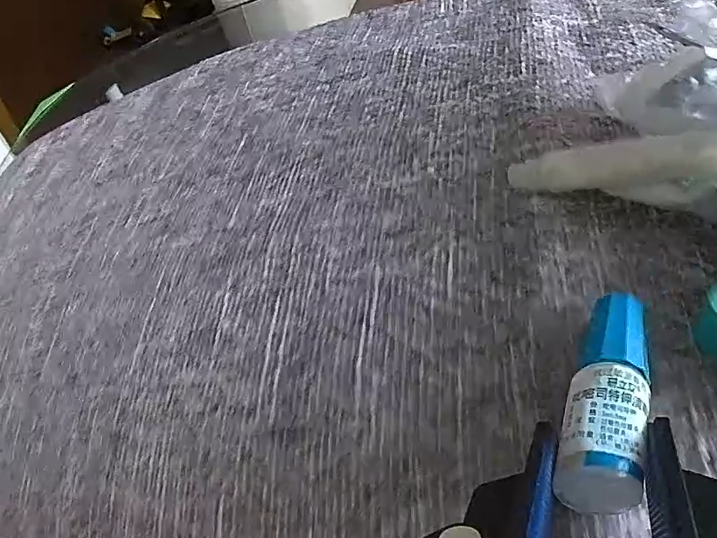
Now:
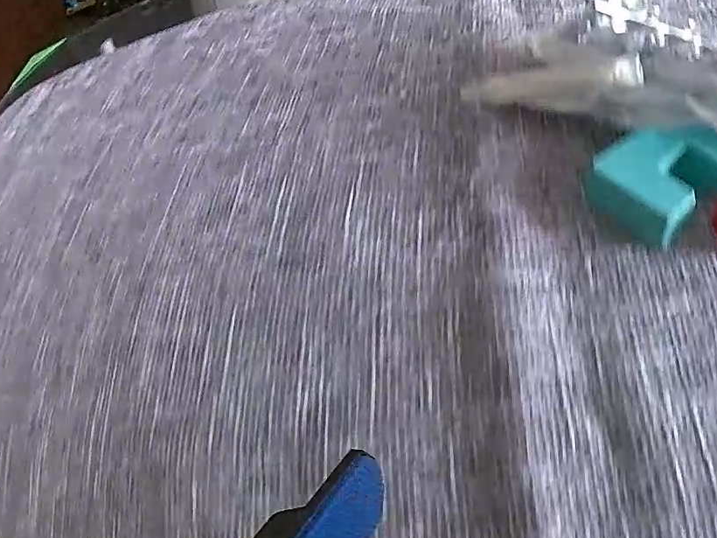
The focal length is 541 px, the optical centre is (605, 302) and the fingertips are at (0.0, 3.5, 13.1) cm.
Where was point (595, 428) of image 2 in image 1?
out of view
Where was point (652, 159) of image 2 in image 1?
out of view
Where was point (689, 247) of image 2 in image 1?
out of view
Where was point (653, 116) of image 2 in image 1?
out of view
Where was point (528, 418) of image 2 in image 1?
out of view
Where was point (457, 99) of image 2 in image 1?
[505, 180]
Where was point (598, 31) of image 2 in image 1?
[708, 89]
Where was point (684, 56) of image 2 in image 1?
out of view
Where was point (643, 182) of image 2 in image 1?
out of view
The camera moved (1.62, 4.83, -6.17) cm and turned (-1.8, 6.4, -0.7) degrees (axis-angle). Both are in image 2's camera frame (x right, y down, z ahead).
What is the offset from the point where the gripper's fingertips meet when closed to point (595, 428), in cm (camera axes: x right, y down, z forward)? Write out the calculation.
Match in image 1: out of view, so can't triangulate
Estimated depth ≈ 16.6 cm
Right of the camera = (x − centre x) × depth ÷ focal length = (595 − 605) × 16.6 ÷ 541 = -0.3 cm
Down from the camera = (y − centre y) × depth ÷ focal length = (428 − 302) × 16.6 ÷ 541 = 3.9 cm
Offset = (right, down, depth) − fingertips = (-0.3, 3.9, 16.6) − (0.0, 3.5, 13.1) = (-0.3, 0.4, 3.5) cm
Between the fingers? no
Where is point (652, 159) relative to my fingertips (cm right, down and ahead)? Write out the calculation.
Match in image 1: out of view, so can't triangulate
Estimated depth ≈ 20.5 cm
Right of the camera = (x − centre x) × depth ÷ focal length = (652 − 605) × 20.5 ÷ 541 = 1.8 cm
Down from the camera = (y − centre y) × depth ÷ focal length = (159 − 302) × 20.5 ÷ 541 = -5.4 cm
Offset = (right, down, depth) − fingertips = (1.8, -5.4, 20.5) − (0.0, 3.5, 13.1) = (1.8, -8.9, 7.4) cm
Between the fingers? no
